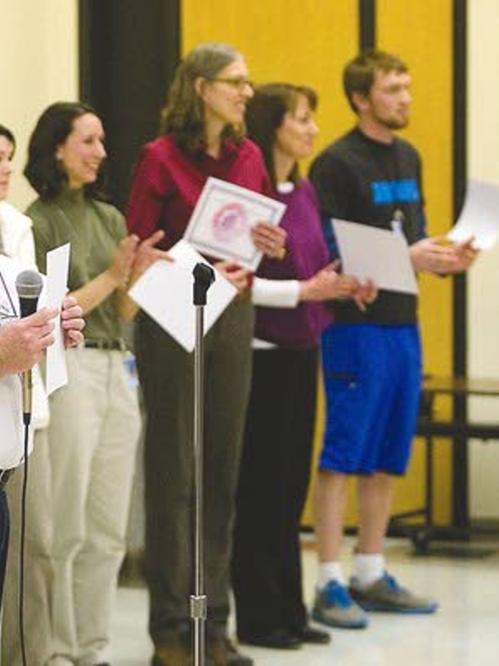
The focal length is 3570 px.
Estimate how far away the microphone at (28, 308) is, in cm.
635.3
